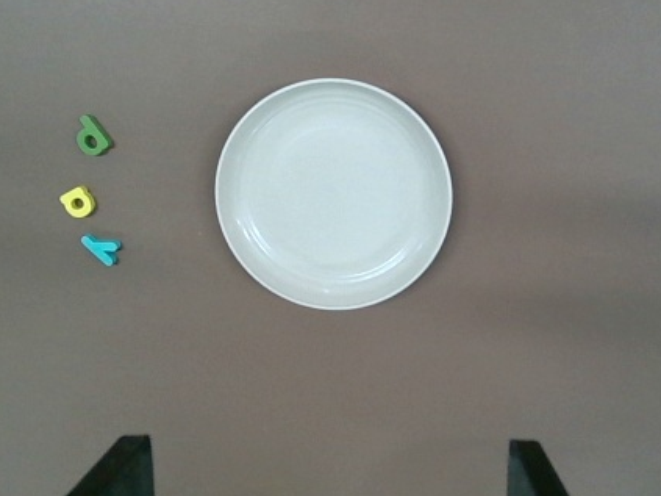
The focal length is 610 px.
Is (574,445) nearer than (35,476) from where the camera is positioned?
Yes

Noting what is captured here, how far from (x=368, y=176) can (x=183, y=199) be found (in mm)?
167

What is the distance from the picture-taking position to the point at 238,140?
504 millimetres

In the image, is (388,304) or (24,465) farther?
(24,465)

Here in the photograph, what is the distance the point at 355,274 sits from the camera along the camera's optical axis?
1.790 feet

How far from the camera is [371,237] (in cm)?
53.5

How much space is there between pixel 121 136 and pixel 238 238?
135 millimetres

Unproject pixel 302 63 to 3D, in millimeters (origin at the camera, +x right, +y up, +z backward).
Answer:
(-23, 153, -500)

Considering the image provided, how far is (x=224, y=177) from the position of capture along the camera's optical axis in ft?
1.69

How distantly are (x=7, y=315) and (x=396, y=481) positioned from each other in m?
0.42

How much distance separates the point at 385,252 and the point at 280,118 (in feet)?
0.48

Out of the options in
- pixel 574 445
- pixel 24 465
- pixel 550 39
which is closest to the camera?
pixel 550 39

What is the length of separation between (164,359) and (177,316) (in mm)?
48

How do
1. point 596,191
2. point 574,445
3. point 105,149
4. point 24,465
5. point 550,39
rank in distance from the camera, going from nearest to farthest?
point 550,39
point 596,191
point 105,149
point 574,445
point 24,465

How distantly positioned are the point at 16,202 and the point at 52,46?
14.7 centimetres

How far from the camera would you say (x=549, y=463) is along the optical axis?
5.06 inches

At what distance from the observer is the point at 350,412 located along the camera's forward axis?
1.964 feet

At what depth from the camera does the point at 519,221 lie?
519 millimetres

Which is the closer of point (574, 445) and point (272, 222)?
point (272, 222)

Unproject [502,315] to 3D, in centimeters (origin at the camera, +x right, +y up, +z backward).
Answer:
(15.8, -6.2, -54.8)

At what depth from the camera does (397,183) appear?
1.694ft

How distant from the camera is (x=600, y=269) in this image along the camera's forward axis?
20.61 inches

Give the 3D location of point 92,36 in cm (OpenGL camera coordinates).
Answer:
(-19.7, 17.6, -51.4)
